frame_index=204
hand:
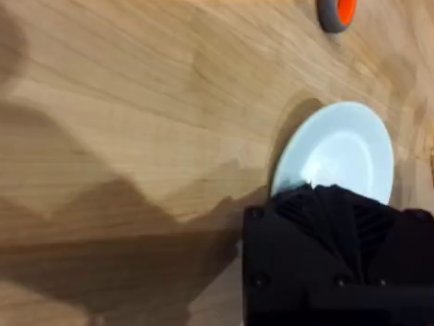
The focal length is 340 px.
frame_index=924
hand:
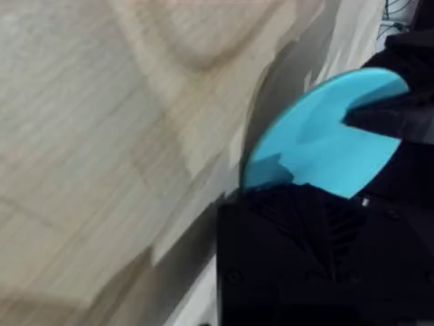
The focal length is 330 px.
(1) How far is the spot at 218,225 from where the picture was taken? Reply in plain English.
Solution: Roughly 15.9 cm from the viewpoint.
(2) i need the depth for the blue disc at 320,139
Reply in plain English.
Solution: It's roughly 18.3 cm from the lens.
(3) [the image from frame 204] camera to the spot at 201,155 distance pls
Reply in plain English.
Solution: 14.7 cm.
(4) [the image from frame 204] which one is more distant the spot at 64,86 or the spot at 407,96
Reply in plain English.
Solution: The spot at 407,96, by depth.
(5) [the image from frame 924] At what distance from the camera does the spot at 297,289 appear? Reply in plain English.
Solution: Somewhere near 11.7 cm.
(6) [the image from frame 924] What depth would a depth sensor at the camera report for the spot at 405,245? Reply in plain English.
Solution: Depth: 14.1 cm.
